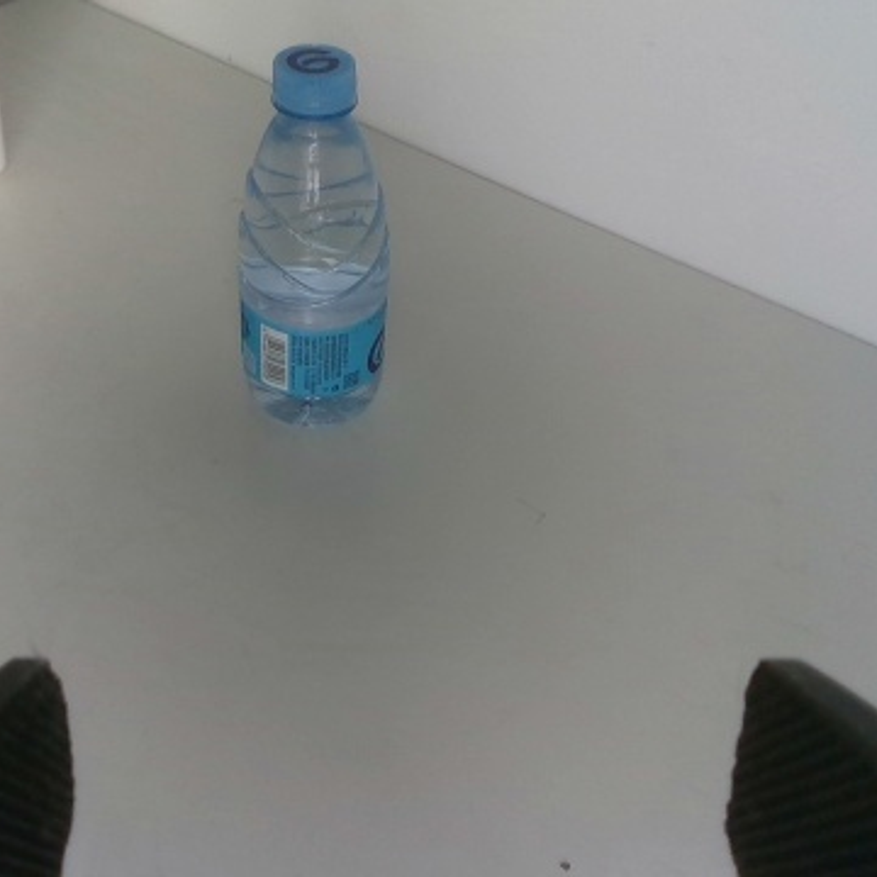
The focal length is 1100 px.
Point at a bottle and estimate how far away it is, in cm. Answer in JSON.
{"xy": [310, 222], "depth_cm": 44.7}
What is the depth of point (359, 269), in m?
0.46
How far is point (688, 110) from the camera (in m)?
0.59
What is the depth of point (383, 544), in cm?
47.3
